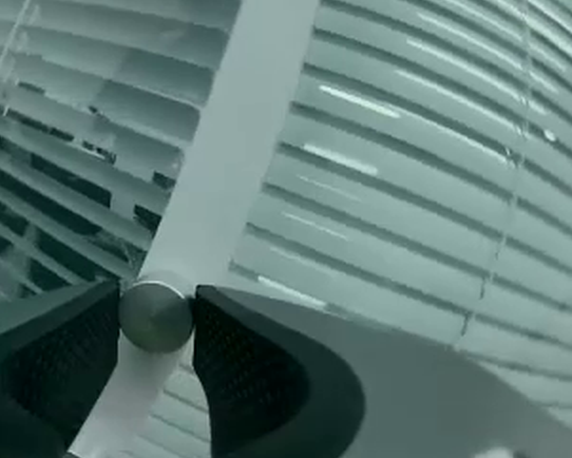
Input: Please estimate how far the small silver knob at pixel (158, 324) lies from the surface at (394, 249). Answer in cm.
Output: 11.6 cm
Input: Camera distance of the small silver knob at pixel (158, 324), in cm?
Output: 11.2 cm
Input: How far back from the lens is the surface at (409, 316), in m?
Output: 0.160 m
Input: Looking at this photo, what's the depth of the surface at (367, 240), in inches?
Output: 6.0 in
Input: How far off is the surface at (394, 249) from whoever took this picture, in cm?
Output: 15.5 cm
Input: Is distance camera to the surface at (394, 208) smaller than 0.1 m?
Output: nope
